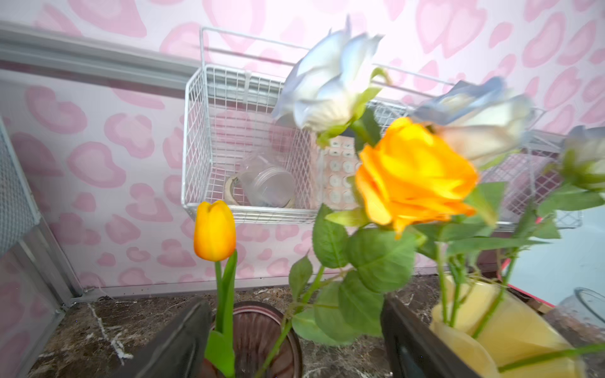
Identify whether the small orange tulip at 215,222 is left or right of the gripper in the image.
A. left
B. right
A.

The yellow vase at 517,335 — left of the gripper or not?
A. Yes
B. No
B.

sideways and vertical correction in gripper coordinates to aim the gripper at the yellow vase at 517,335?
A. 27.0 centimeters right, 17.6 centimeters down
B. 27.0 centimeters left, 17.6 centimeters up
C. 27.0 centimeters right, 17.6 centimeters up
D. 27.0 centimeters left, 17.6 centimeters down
A.

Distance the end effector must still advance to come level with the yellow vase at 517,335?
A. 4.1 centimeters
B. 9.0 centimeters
B.

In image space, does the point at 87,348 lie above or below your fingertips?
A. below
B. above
A.

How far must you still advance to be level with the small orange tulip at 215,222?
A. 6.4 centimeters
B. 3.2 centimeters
A.

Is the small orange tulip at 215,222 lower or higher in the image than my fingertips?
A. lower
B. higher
B.

